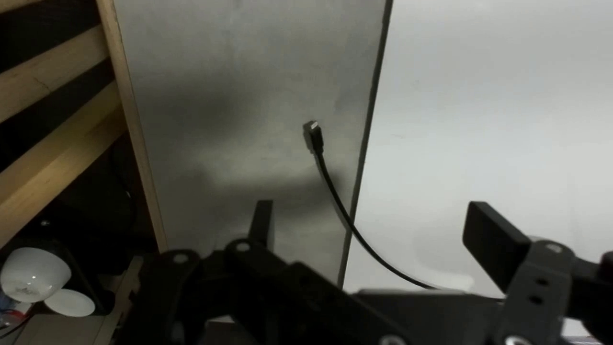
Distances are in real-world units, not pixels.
| straight-line distance the point at (86, 195) to the point at (359, 191) | 1300 millimeters. |
| real distance the point at (395, 220) to the dark plug located at (314, 136) | 107 millimeters. |
| range the point at (339, 327) to the point at (429, 203) | 224 millimeters. |
| distance from camera to the dark plug located at (314, 136) | 239 millimeters. |
| the point at (395, 220) camera depth | 291 millimeters. |
| straight-line distance the point at (139, 255) to the point at (225, 138) | 1316 millimeters. |
| the point at (225, 138) vs the point at (339, 327) farther | The point at (225, 138). |
